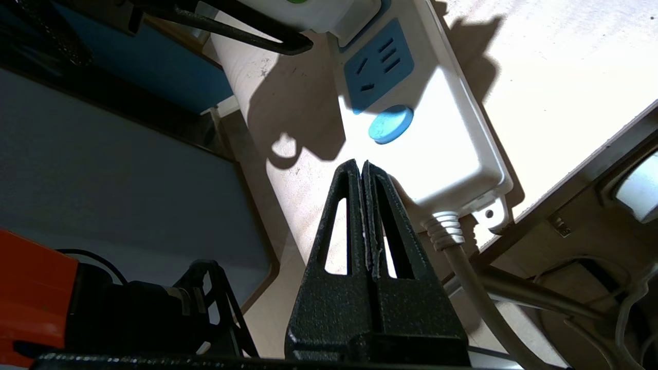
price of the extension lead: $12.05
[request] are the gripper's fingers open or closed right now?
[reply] closed
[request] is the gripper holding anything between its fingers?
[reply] no, nothing
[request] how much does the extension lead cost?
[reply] $12.05
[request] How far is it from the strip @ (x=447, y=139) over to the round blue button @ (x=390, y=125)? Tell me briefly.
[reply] Approximately 24 mm.
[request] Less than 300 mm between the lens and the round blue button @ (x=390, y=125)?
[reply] yes
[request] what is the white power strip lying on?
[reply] a light wooden tabletop
